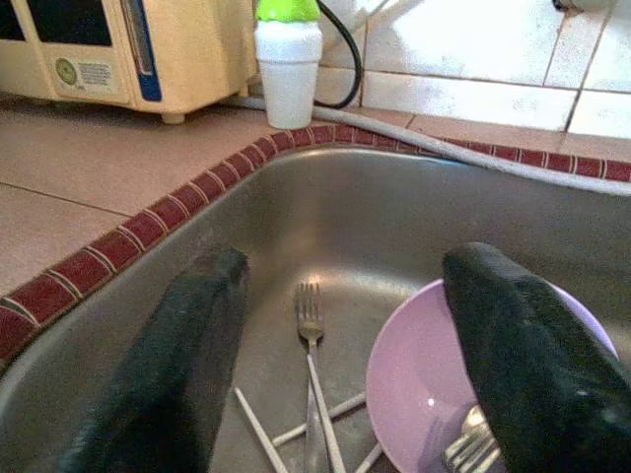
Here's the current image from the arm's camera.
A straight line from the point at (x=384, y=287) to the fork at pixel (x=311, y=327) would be 0.076 m long.
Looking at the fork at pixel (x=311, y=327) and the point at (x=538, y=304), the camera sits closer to the point at (x=538, y=304).
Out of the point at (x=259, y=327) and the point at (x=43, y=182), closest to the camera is the point at (x=43, y=182).
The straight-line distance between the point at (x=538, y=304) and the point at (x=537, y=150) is 0.295 m.
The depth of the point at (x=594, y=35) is 0.318 m.
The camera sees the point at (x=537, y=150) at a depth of 0.315 m.
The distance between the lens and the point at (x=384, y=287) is 0.363 m.
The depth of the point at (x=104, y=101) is 0.312 m.
